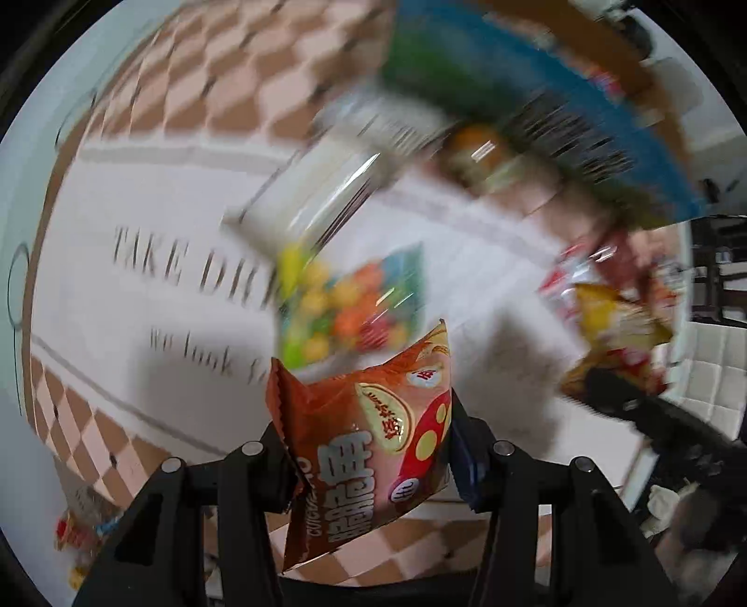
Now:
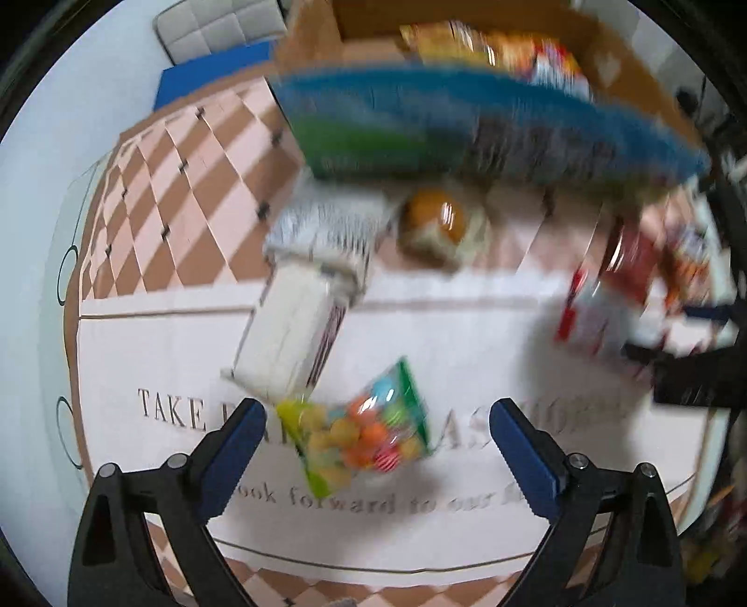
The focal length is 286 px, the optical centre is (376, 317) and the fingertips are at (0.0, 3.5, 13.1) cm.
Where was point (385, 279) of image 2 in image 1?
[416, 179]
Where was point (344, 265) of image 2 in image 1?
[390, 151]
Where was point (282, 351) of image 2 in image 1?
[304, 205]
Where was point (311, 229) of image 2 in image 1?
[370, 113]
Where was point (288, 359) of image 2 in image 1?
[307, 214]
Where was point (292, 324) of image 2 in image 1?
[322, 185]
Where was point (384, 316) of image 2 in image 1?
[404, 210]
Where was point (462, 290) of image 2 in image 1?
[477, 212]
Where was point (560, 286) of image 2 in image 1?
[554, 249]
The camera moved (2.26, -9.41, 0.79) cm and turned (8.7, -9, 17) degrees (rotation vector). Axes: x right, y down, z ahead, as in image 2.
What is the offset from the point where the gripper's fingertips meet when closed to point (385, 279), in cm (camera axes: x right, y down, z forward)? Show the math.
Match in image 1: (416, 179)
Lens distortion: too large to triangulate
Depth ≈ 20.4 cm
Right of the camera = (x - centre x) · depth / focal length = (385 - 376) · 20.4 / 286 = 0.6 cm
Down from the camera = (y - centre y) · depth / focal length = (279 - 317) · 20.4 / 286 = -2.7 cm
Offset = (right, down, depth) - fingertips = (0.6, -2.7, 20.4) - (0.0, 3.5, 13.1) = (0.6, -6.2, 7.3) cm
Between the fingers? no
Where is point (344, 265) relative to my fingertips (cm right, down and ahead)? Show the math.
Match in image 1: (390, 151)
Lens distortion: too large to triangulate
Depth ≈ 19.7 cm
Right of the camera = (x - centre x) · depth / focal length = (344 - 376) · 19.7 / 286 = -2.2 cm
Down from the camera = (y - centre y) · depth / focal length = (265 - 317) · 19.7 / 286 = -3.6 cm
Offset = (right, down, depth) - fingertips = (-2.2, -3.6, 19.7) - (0.0, 3.5, 13.1) = (-2.2, -7.1, 6.6) cm
Between the fingers? no
